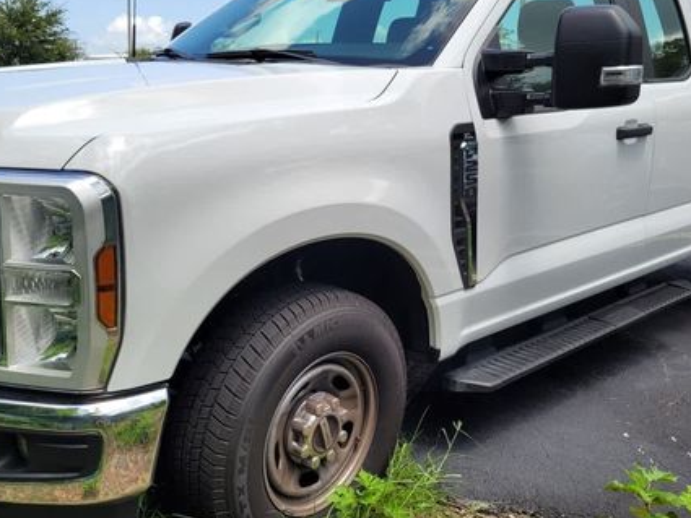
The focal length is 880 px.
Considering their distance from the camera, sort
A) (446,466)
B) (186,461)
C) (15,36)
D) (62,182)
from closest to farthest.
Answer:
(62,182) → (186,461) → (446,466) → (15,36)

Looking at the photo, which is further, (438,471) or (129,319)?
(438,471)

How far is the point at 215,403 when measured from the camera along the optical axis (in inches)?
88.5

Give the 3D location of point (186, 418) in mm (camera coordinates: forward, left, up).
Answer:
(2274, 409, -409)

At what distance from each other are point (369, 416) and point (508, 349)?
911mm

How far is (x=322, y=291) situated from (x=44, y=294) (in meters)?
0.82

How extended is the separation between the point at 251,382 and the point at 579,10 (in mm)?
1529

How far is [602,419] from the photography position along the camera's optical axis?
12.3 feet

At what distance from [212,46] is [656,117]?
6.42 feet

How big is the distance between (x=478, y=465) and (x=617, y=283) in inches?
45.1

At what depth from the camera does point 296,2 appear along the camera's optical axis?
358cm

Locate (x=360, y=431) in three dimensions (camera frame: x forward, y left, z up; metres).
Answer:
(2.74, -0.05, -0.53)

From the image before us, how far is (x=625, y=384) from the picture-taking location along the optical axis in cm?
416

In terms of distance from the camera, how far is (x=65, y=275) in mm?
1950

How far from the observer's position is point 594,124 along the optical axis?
345 cm

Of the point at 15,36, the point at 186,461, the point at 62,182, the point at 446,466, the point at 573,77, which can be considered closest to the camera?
the point at 62,182

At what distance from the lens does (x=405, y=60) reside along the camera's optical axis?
2.92 m

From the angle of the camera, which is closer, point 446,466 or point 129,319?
point 129,319

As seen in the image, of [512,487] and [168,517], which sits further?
[512,487]

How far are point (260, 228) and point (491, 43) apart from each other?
1.30m

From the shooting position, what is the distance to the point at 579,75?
2740 mm

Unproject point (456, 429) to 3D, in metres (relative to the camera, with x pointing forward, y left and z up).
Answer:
(3.56, -0.44, -0.68)

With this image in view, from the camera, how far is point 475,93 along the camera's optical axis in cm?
292
